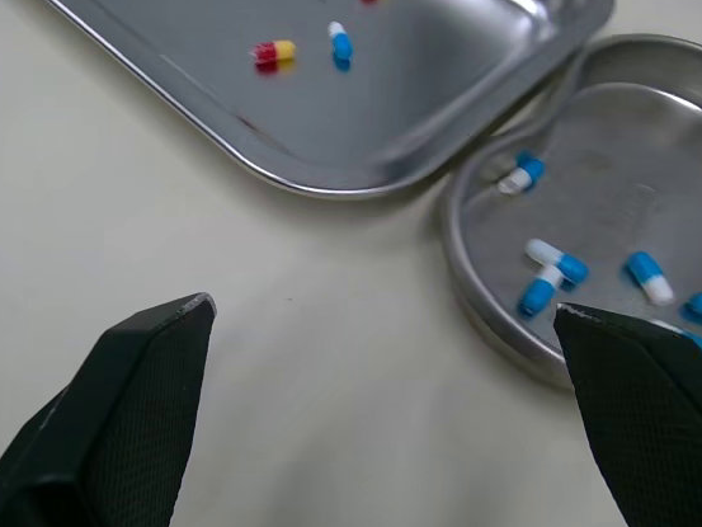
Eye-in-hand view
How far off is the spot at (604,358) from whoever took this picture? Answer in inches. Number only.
3.3
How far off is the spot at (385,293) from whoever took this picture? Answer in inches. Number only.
6.6
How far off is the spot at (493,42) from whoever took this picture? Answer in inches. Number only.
9.4
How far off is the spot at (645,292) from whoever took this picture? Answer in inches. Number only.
6.9
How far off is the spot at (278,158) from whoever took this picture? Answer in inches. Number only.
6.4
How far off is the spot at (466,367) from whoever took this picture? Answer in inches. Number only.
6.1
